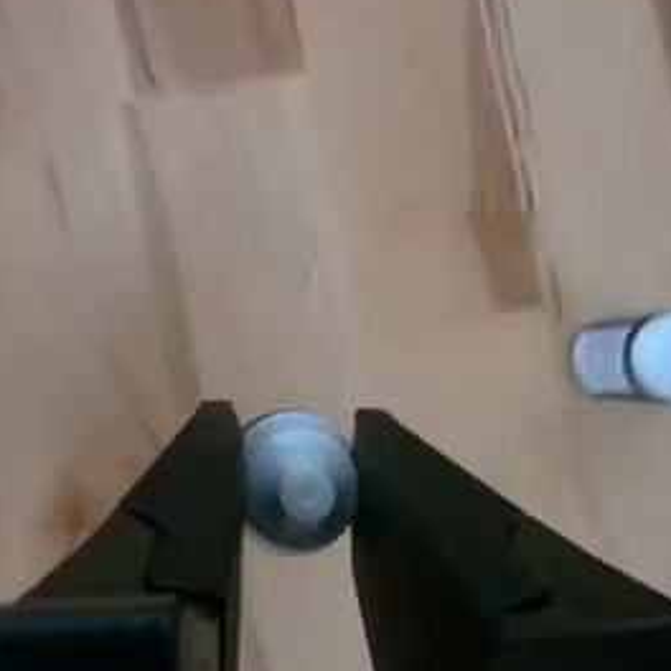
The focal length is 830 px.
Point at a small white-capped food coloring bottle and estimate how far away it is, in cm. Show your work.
Location: (298, 479)
Edge pixels: (298, 413), (298, 552)
Size in the image = 552 − 413 = 139 px
Actual size ≈ 1.6 cm
Distance = focal length × actual size ÷ size in the image = 830 × 1.6 ÷ 139 = 9.6 cm
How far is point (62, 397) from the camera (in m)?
0.178
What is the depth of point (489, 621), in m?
0.062
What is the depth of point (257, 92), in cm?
18.8
